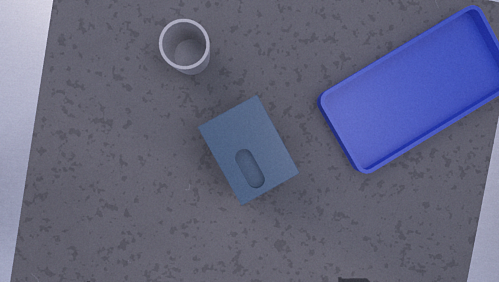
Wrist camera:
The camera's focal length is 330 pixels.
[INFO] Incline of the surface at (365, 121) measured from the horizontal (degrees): 0°
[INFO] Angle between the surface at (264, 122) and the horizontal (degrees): 0°
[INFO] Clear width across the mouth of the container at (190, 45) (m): 0.034 m
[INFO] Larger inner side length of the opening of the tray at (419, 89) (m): 0.162 m
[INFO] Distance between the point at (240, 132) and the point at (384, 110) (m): 0.145 m
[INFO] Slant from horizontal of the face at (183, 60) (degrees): 0°
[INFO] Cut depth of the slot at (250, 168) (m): 0.006 m
